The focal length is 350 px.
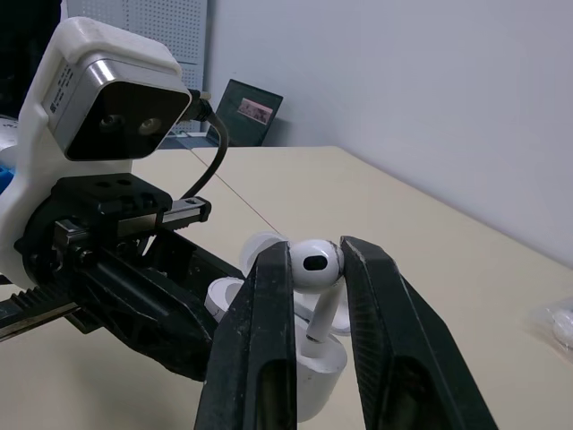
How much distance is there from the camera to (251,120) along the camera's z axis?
108.5 cm

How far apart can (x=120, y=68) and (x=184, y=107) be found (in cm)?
3.1

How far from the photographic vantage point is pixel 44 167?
131mm

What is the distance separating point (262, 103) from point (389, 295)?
1055 mm

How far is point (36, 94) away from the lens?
120 millimetres

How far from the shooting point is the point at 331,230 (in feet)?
1.64

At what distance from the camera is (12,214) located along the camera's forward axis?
13.1cm

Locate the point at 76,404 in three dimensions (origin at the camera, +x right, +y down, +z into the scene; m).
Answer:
(-0.133, 0.118, 0.217)

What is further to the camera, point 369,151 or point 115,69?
point 369,151

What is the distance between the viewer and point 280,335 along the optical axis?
0.06 meters

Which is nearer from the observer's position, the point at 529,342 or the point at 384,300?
the point at 384,300

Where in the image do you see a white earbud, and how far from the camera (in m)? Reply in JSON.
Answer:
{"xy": [316, 265], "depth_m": 0.093}

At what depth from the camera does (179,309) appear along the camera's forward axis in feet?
0.35

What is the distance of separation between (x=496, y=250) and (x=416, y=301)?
573mm

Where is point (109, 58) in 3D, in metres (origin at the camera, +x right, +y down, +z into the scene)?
(-0.058, -0.051, 0.113)

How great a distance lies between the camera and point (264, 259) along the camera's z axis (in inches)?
3.27

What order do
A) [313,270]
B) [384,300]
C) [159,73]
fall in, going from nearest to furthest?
[384,300] → [313,270] → [159,73]

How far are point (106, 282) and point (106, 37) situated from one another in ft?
0.27
